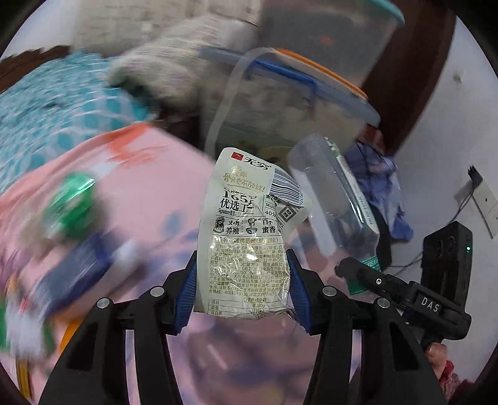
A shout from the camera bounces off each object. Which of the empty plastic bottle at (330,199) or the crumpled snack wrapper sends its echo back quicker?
the crumpled snack wrapper
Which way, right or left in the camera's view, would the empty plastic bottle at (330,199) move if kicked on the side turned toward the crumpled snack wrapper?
right
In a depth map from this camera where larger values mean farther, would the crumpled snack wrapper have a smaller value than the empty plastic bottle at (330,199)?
yes
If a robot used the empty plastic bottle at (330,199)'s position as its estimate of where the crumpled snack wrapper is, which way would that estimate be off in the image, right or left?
right
